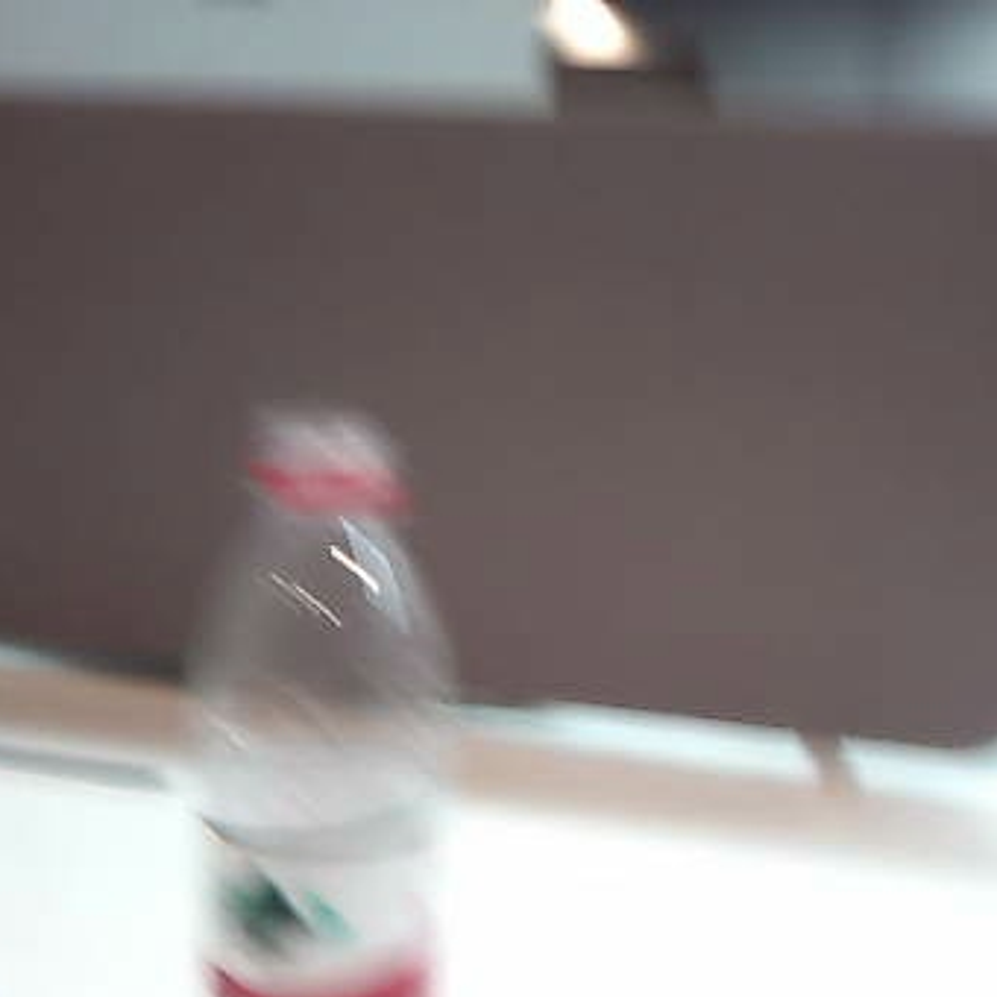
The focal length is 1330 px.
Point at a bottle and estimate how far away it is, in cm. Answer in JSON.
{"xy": [321, 672], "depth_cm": 31.1}
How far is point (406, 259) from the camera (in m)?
0.67
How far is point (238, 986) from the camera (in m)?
0.33
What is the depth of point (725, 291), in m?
0.64
